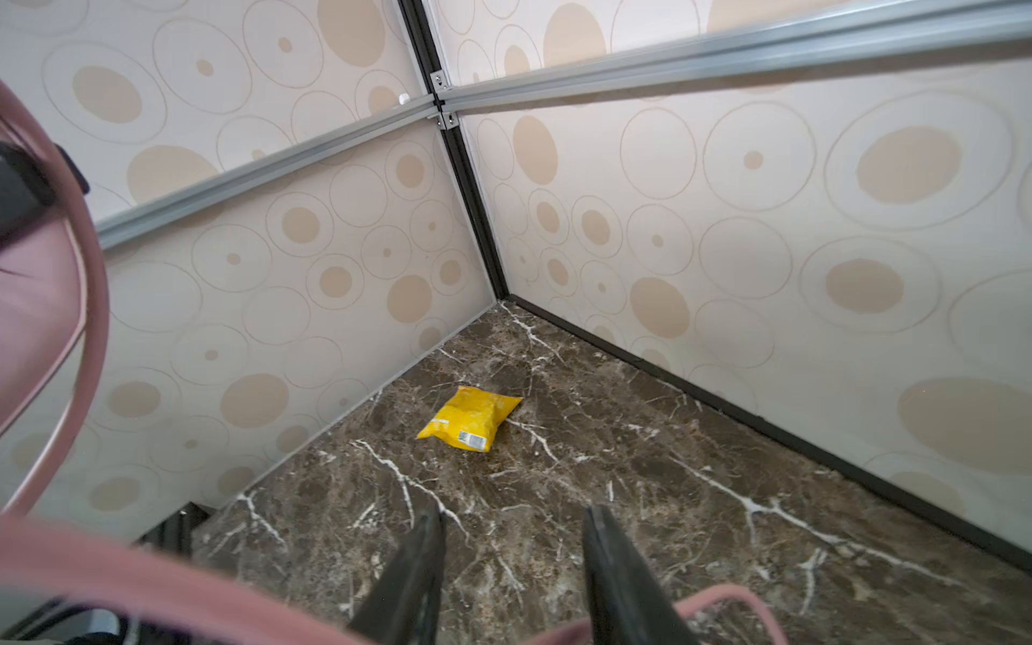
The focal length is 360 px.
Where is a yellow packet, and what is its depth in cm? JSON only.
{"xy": [464, 424], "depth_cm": 55.3}
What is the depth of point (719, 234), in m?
0.440
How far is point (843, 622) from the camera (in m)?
0.335
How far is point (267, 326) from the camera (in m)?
0.647
